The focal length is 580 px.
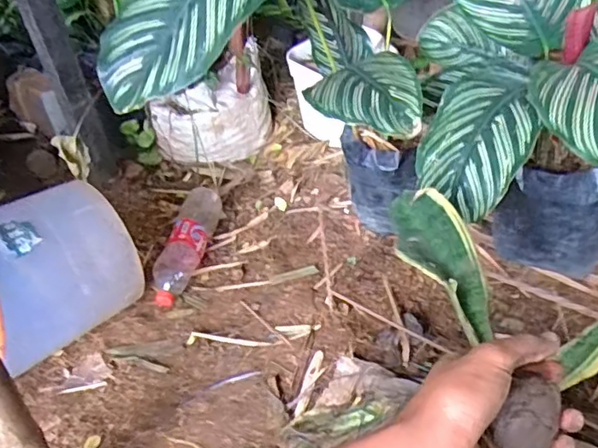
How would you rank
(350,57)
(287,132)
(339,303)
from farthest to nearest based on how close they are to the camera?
1. (287,132)
2. (339,303)
3. (350,57)

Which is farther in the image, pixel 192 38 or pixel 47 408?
pixel 47 408

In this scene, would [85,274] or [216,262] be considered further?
[216,262]

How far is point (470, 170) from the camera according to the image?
0.585m

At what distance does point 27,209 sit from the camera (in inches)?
37.89

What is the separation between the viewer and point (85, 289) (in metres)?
1.010

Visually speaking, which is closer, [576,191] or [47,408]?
[576,191]

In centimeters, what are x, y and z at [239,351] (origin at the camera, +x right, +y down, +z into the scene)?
(-11.1, 24.1, 108.5)

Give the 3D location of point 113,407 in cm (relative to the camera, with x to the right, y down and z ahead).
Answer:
(-32.3, 32.0, 100.4)

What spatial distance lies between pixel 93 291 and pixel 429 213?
2.331ft

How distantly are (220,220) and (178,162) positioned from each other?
0.247 metres

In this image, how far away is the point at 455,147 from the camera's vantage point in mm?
605

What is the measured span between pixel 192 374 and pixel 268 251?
0.330m

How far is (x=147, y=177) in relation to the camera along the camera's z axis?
61.41 inches

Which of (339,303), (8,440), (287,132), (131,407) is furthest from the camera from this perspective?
(287,132)

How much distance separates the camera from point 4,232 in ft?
3.074

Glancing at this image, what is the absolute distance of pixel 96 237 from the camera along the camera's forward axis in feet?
3.351

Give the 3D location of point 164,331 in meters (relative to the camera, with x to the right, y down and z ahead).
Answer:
(-0.265, 0.212, 1.142)

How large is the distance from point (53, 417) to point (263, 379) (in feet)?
1.215

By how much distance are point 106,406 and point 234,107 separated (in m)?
0.780

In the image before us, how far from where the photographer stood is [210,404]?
99.7cm

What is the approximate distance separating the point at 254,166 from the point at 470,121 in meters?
0.970

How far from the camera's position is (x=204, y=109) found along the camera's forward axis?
1.422 m
